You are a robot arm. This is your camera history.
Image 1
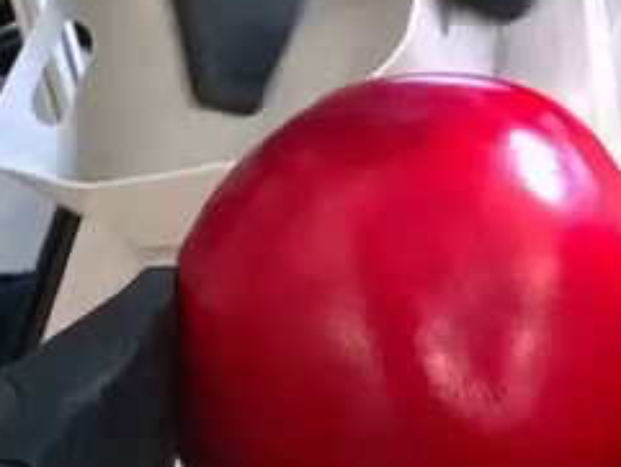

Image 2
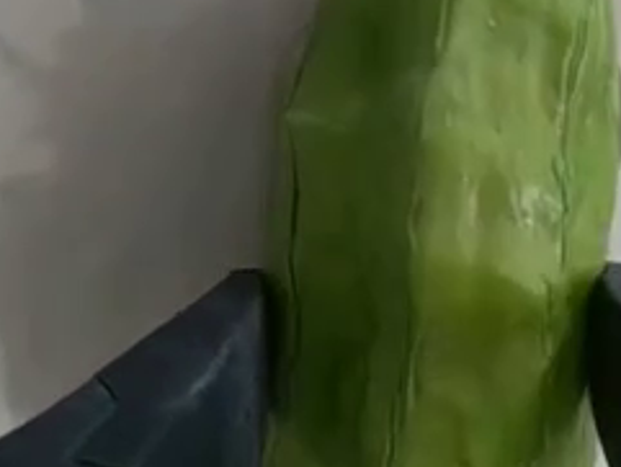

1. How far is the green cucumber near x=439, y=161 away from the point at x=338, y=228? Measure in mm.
14
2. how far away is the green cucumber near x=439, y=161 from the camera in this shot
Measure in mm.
86
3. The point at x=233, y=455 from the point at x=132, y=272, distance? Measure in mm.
44
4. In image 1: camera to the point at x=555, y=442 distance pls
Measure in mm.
87
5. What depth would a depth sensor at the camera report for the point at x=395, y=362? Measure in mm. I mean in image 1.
87
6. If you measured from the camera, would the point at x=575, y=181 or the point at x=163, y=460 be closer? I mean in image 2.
point at x=163, y=460
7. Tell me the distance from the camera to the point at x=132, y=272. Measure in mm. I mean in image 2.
123
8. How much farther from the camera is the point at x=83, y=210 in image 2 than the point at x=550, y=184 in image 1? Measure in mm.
29
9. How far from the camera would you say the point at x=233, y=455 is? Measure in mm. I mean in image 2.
86
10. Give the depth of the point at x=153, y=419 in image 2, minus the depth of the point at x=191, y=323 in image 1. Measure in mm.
-26
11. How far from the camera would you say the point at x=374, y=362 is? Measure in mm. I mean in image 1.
88
